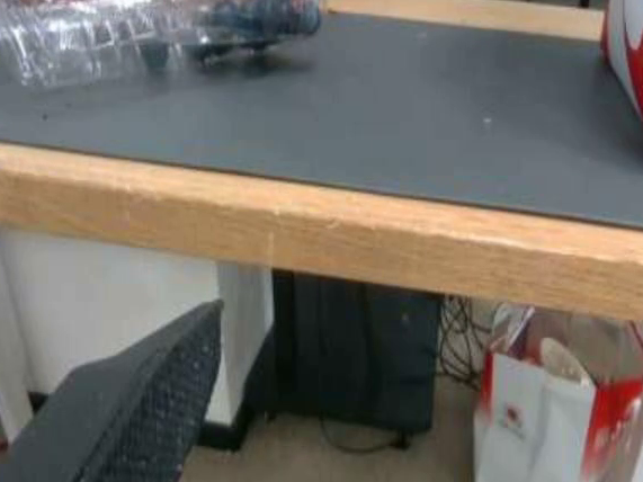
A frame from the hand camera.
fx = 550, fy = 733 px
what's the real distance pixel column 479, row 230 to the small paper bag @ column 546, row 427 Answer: 32.9 in
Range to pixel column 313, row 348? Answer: 54.0 in
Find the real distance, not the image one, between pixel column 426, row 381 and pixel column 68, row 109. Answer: 42.1 in
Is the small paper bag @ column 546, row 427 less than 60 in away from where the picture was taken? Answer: Yes
